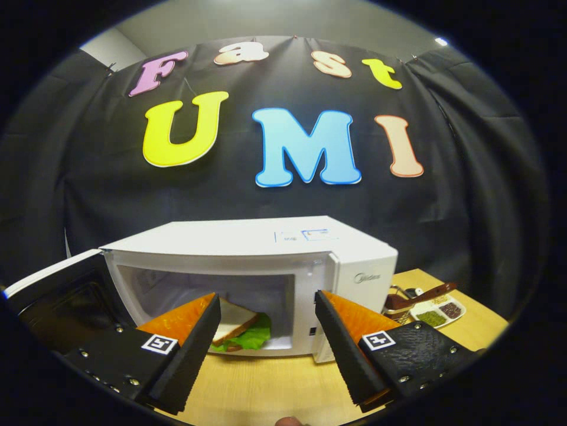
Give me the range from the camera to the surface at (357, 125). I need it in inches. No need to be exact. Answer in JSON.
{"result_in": 23}
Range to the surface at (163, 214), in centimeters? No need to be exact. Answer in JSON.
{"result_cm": 52}
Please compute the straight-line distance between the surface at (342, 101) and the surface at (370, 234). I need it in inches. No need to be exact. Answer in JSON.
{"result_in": 22}
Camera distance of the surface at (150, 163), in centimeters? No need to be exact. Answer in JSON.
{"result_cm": 50}
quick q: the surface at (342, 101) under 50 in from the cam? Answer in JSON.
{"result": true}
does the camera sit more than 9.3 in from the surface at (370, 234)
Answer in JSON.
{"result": true}
